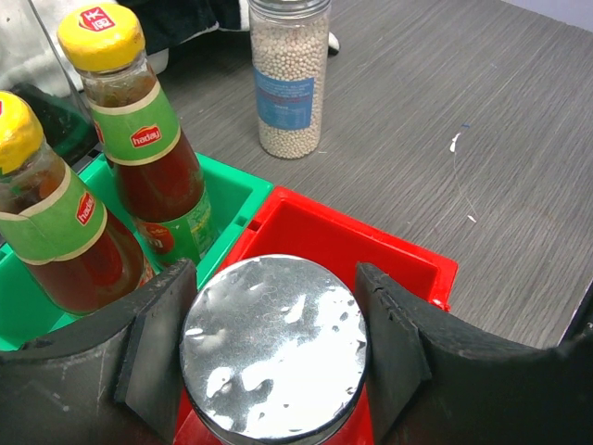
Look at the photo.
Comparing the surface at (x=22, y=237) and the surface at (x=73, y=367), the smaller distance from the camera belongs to the surface at (x=73, y=367).
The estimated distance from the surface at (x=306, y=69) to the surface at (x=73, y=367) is twenty-eight centimetres.
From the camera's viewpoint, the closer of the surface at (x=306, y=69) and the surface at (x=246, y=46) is the surface at (x=306, y=69).
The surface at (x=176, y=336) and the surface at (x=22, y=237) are eight centimetres apart.
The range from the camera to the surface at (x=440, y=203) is thirty-five centimetres.
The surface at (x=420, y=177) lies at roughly thirty-seven centimetres from the camera.
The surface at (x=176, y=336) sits twelve centimetres from the camera.
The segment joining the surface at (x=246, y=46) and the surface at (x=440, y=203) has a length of thirty centimetres.
